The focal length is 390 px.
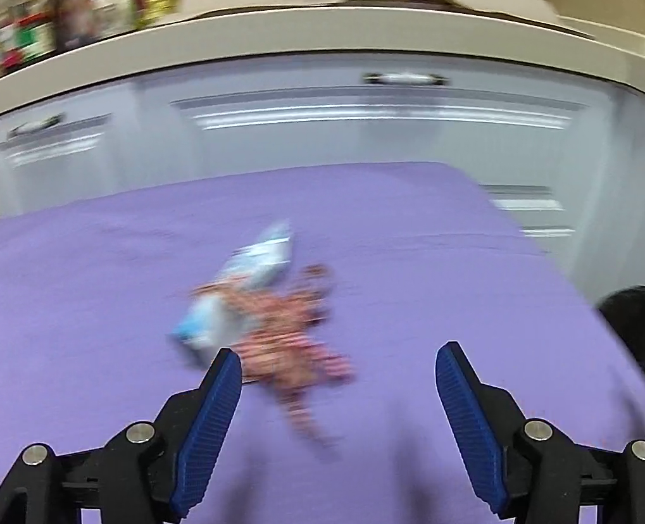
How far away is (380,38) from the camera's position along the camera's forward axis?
0.453m

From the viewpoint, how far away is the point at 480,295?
0.246 m

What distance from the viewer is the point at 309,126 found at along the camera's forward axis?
0.546m

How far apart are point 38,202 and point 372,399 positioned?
0.698m

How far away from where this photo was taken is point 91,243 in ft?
1.054

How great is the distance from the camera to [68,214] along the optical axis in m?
0.373

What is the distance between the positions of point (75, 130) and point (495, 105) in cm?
67.3

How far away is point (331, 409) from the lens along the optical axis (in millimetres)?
187

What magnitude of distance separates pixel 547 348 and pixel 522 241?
12.3 centimetres

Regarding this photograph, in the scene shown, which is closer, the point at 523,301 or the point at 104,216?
the point at 523,301

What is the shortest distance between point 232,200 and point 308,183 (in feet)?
0.253

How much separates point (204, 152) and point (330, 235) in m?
0.351

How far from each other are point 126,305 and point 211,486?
0.153 metres

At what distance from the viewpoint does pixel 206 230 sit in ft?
1.069

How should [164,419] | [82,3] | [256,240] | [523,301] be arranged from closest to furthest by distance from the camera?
1. [164,419]
2. [523,301]
3. [256,240]
4. [82,3]

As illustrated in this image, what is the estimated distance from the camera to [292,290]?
25.6 centimetres

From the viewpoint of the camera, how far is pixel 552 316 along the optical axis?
227 millimetres

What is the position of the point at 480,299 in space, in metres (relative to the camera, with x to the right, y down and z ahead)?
(0.106, 0.025, 0.244)

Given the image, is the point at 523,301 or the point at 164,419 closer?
the point at 164,419

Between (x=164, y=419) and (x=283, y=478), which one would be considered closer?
(x=164, y=419)

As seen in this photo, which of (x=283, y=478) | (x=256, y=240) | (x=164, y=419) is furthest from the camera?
(x=256, y=240)

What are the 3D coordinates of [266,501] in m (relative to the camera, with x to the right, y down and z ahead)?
(-0.026, 0.107, 0.149)

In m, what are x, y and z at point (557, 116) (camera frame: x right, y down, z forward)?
(0.394, -0.246, 0.534)
